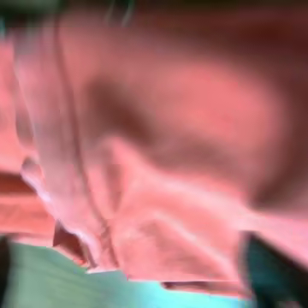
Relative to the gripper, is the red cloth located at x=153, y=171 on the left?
no
